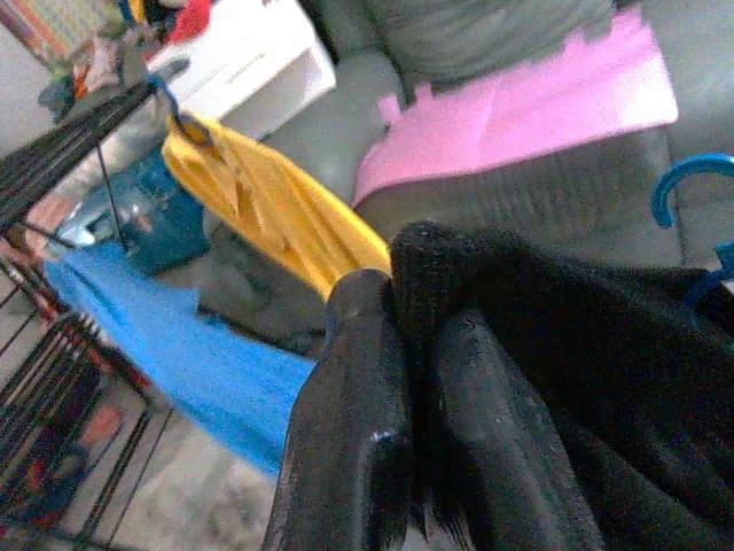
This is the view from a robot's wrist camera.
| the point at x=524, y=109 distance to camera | 0.829m. |
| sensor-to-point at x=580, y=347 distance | 0.099m. |
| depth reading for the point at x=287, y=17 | 0.988m. |
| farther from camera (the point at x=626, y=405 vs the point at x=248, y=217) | The point at x=248, y=217. |
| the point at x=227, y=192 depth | 0.791m. |
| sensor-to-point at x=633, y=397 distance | 0.105m. |
